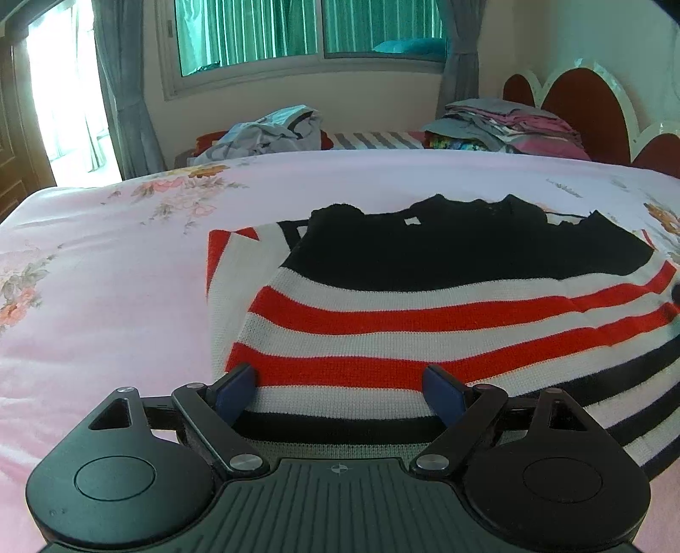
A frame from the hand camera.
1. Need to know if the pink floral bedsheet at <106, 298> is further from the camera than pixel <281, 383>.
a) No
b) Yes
b)
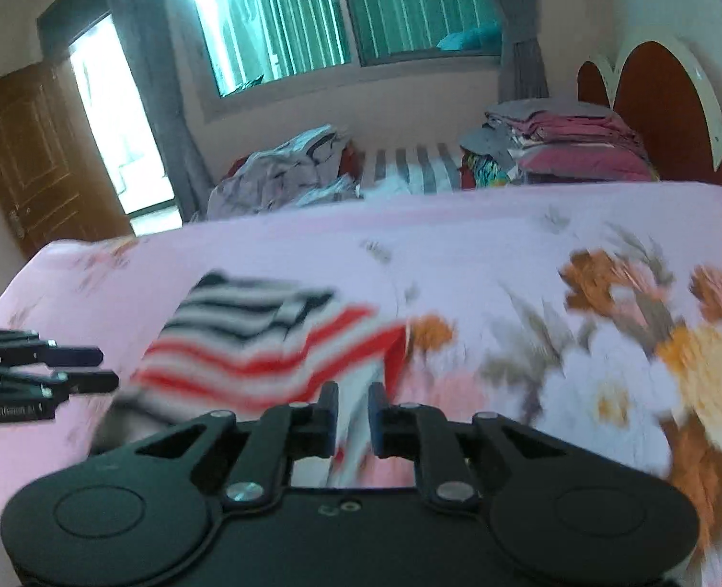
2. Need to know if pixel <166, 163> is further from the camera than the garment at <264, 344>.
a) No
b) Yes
b)
